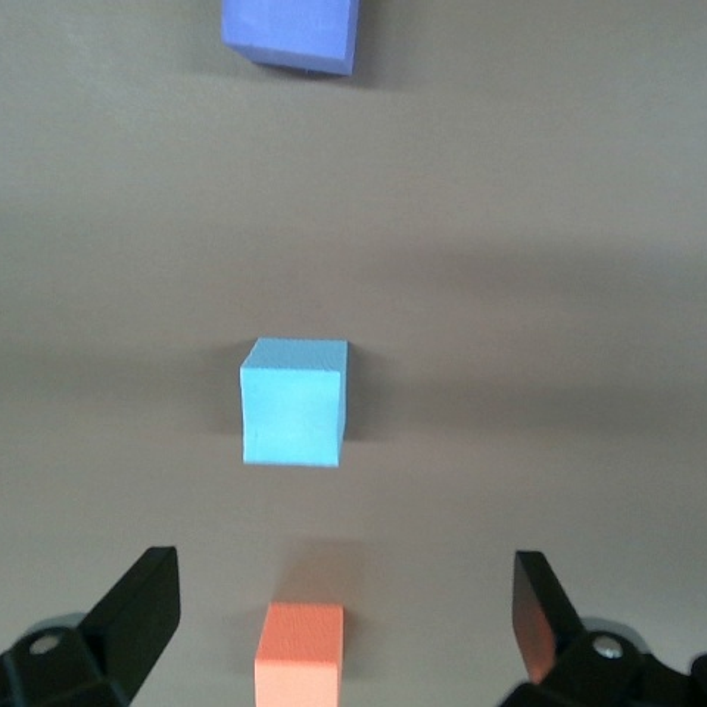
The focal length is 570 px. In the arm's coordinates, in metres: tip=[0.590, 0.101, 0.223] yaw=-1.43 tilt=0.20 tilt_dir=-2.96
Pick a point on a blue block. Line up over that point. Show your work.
Blue block: at (293, 402)
Going straight down, the gripper lands at: (366, 337)
Error right in the image: about -0.043 m
Error up in the image: about -0.022 m
Image right, in the arm's axes = (cos(yaw), sin(yaw)) = (cos(-1.43), sin(-1.43)) = (0.140, -0.990)
Image up, in the arm's axes = (-sin(yaw), cos(yaw)) = (0.990, 0.140)
Move = error right * image right + error up * image up = -0.043 * (0.140, -0.990) + (-0.022) * (0.990, 0.140) = (-0.028, 0.039) m
New position = tip + move = (0.590, 0.101) + (-0.028, 0.039) = (0.562, 0.140) m
Distance to move = sqrt((-0.028)^2 + 0.039^2) = 0.048 m
Already lined up (within 0.02 m)? 0.048 >= 0.02, so no
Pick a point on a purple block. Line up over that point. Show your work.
Purple block: at (290, 33)
Going straight down, the gripper lands at: (366, 337)
Error right in the image: about -0.031 m
Error up in the image: about 0.171 m
Image right, in the arm's axes = (cos(yaw), sin(yaw)) = (cos(-1.43), sin(-1.43)) = (0.140, -0.990)
Image up, in the arm's axes = (-sin(yaw), cos(yaw)) = (0.990, 0.140)
Move = error right * image right + error up * image up = -0.031 * (0.140, -0.990) + 0.171 * (0.990, 0.140) = (0.165, 0.055) m
New position = tip + move = (0.590, 0.101) + (0.165, 0.055) = (0.755, 0.156) m
Distance to move = sqrt(0.165^2 + 0.055^2) = 0.174 m
Already lined up (within 0.02 m)? 0.174 >= 0.02, so no
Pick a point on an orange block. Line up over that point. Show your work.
Orange block: at (298, 651)
Going straight down, the gripper lands at: (366, 337)
Error right in the image: about -0.055 m
Error up in the image: about -0.230 m
Image right, in the arm's axes = (cos(yaw), sin(yaw)) = (cos(-1.43), sin(-1.43)) = (0.140, -0.990)
Image up, in the arm's axes = (-sin(yaw), cos(yaw)) = (0.990, 0.140)
Move = error right * image right + error up * image up = -0.055 * (0.140, -0.990) + (-0.230) * (0.990, 0.140) = (-0.235, 0.022) m
New position = tip + move = (0.590, 0.101) + (-0.235, 0.022) = (0.355, 0.123) m
Distance to move = sqrt((-0.235)^2 + 0.022^2) = 0.236 m
Already lined up (within 0.02 m)? 0.236 >= 0.02, so no
